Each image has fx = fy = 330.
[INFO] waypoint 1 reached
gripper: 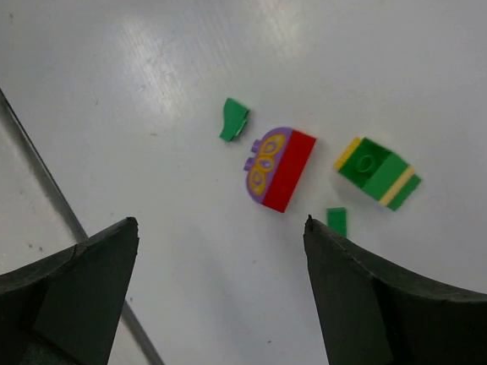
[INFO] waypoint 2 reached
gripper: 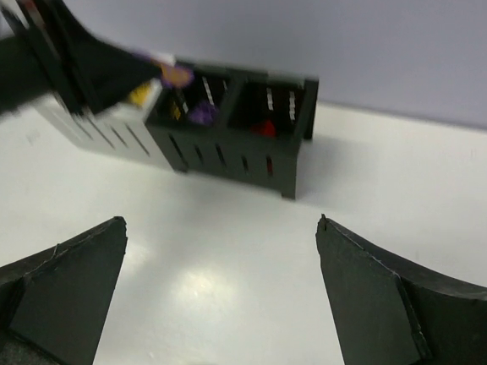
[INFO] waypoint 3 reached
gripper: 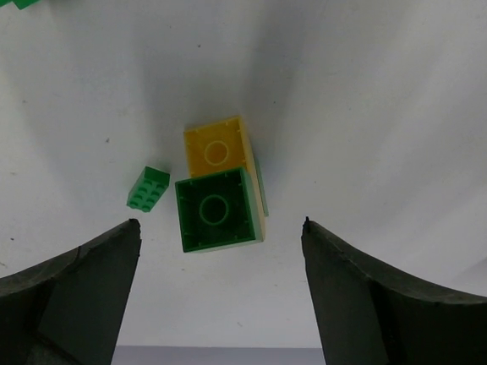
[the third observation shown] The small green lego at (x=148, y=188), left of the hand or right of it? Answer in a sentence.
The small green lego at (x=148, y=188) is positioned to the gripper's left.
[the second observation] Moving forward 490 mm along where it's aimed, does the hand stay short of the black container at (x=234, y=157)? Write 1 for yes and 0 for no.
0
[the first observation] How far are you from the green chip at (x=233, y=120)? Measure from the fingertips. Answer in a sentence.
The Euclidean distance from the gripper fingertips to the green chip at (x=233, y=120) is 138 mm.
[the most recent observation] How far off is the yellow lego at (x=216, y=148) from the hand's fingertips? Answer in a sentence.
The yellow lego at (x=216, y=148) lies roughly 40 mm from the fingertips.
